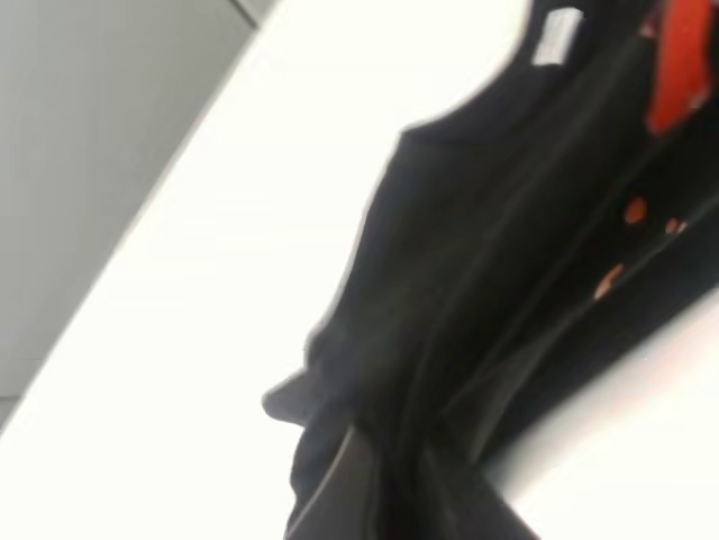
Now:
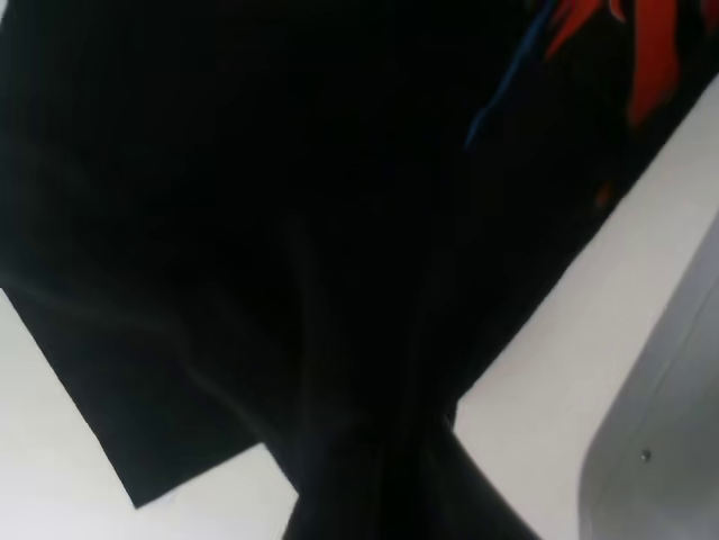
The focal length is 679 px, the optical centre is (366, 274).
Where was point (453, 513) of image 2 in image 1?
on the gripper
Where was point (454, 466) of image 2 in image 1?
on the gripper
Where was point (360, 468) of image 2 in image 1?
on the gripper
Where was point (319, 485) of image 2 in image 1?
on the gripper
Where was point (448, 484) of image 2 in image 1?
on the gripper
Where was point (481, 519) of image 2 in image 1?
on the gripper
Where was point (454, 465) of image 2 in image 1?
on the gripper
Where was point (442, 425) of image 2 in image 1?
on the gripper
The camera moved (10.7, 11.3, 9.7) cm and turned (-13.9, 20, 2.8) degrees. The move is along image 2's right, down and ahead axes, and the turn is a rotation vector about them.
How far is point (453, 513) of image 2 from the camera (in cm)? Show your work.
Same point in image 1: it moves with the camera, so can't triangulate
Depth ≈ 8.9 cm
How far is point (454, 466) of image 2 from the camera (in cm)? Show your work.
Same point in image 1: it moves with the camera, so can't triangulate
Depth ≈ 9.8 cm
